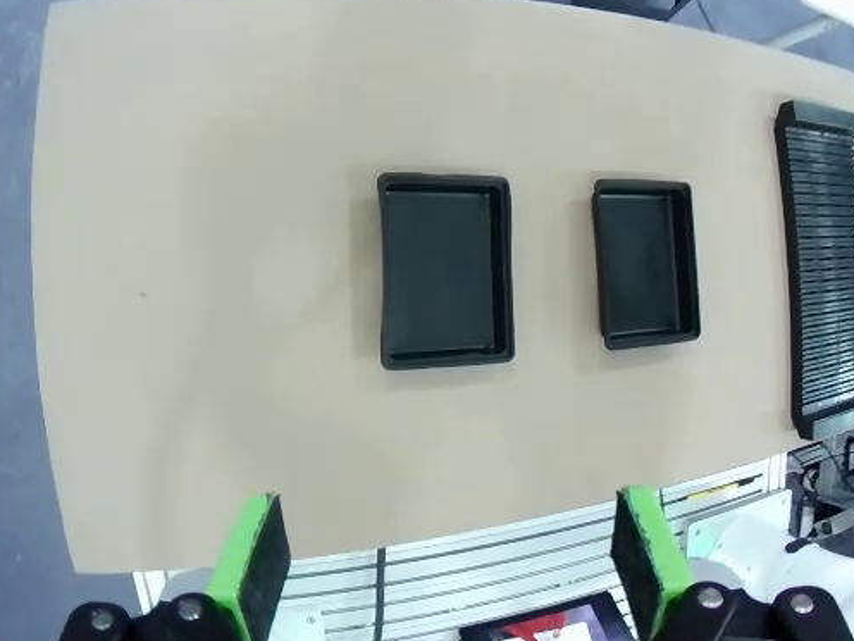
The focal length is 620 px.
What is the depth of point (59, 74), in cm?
51.0
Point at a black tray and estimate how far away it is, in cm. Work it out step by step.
Pixel: (446, 314)
Edge pixels: (444, 177), (447, 366)
Apparent size = sqrt((447 - 444)^2 + (366 - 177)^2) = 189 px
Real size: about 19.0 cm
Distance from the camera = focal length * real size / apparent size = 620 * 19.0 / 189 = 62.3 cm
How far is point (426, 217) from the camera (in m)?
0.631
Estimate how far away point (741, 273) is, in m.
0.764
